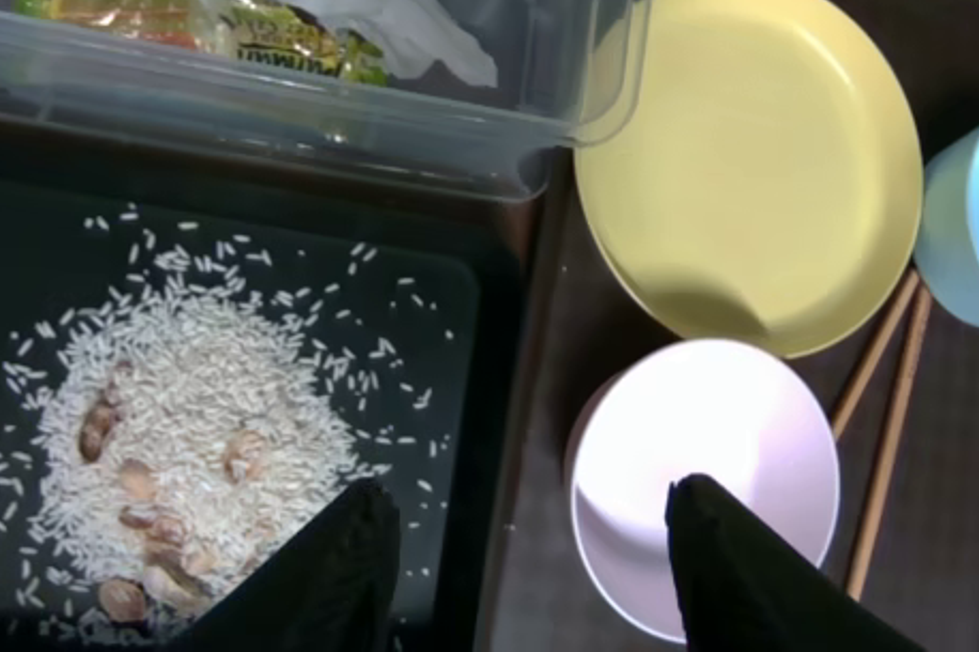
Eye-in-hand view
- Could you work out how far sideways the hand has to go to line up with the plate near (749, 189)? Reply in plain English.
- Lining my fingers up with the plate near (749, 189) takes a sideways move of 4.3 in right.
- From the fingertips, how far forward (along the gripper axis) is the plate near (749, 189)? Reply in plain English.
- In the gripper's forward direction, the gap from the tips to the plate near (749, 189) measures 10.0 in.
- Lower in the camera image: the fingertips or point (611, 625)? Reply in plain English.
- Point (611, 625) is lower in the camera image.
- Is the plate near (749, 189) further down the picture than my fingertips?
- No.
